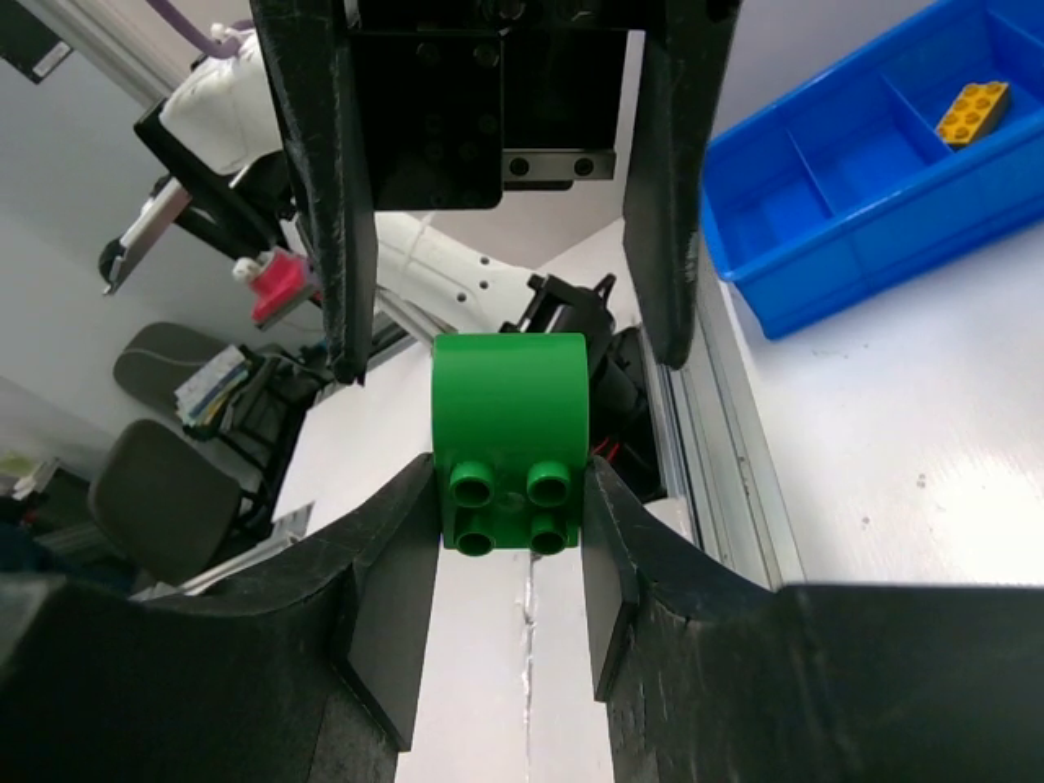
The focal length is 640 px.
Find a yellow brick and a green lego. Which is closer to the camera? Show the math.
Yellow brick: pixel (969, 121), depth ≈ 48.9 cm
Green lego: pixel (509, 392), depth ≈ 12.8 cm
Compare the depths: 12.8 < 48.9
Closer to the camera: green lego
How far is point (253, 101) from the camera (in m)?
0.355
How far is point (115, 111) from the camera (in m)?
2.027
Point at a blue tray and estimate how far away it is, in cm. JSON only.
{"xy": [842, 240], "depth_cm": 44.6}
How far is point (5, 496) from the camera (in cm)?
218.1
